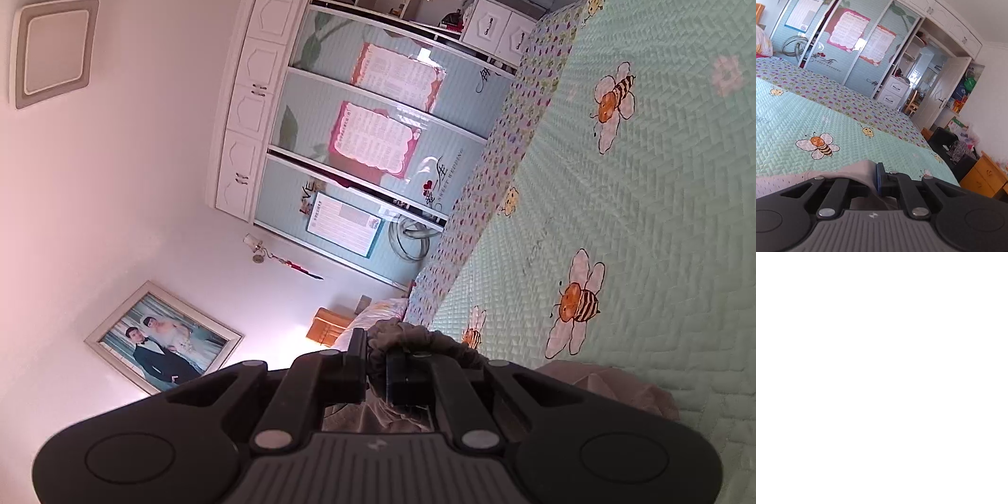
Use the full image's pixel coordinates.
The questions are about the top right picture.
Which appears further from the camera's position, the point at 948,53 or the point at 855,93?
the point at 948,53

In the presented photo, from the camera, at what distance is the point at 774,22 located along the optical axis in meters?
1.54

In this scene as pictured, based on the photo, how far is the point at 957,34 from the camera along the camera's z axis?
7.074 feet

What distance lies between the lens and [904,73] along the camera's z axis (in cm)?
269.7

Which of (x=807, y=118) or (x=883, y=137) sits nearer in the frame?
(x=807, y=118)

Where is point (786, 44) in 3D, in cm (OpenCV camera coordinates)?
(-140.0, -122.7, 182.7)

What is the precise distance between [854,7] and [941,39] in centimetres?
163.0

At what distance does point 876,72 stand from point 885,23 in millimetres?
794

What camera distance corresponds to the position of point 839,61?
6.980 ft

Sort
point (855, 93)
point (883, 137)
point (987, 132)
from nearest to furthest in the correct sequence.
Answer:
1. point (883, 137)
2. point (855, 93)
3. point (987, 132)

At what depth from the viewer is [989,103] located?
1.92 m

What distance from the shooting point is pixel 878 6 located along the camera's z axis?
6.080ft

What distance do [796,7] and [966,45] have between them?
9.221ft

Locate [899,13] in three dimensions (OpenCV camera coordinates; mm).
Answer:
(280, -1687, 1961)

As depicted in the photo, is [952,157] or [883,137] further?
[952,157]

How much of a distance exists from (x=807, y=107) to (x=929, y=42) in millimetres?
2871

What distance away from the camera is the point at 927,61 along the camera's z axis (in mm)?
3433

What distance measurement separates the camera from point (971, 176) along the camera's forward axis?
1326 millimetres

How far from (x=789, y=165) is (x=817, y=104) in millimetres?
522

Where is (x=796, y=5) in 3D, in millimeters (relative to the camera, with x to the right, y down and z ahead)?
(-1227, -1804, 1579)

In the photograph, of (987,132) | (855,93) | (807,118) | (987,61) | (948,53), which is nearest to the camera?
(807,118)

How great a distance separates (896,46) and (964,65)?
4.142ft

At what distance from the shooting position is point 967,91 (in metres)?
2.42
